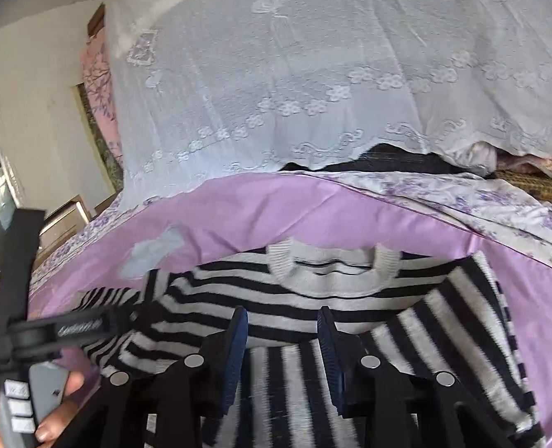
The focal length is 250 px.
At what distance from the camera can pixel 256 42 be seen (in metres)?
0.470

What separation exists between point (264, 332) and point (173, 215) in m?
0.409

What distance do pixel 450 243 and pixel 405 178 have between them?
0.585ft

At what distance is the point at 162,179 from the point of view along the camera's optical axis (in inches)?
30.14

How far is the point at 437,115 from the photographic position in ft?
1.229

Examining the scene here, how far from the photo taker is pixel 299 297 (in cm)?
25.1

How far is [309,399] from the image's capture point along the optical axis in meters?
0.154

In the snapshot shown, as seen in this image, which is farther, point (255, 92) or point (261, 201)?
point (255, 92)

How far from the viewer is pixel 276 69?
0.491 m

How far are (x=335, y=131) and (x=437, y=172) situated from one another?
232 mm

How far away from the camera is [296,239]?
13.91 inches

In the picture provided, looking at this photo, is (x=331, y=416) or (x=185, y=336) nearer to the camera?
(x=331, y=416)

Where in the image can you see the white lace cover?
(364,71)

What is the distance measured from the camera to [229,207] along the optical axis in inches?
18.90

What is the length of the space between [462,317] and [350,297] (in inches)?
4.42

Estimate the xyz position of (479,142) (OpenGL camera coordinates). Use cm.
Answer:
(37.3, 16.3, -34.2)

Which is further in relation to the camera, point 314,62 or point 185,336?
point 314,62

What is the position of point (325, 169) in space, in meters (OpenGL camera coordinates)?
(0.114, 0.127, -0.574)

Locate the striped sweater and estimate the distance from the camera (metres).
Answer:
(323, 298), 0.243 metres
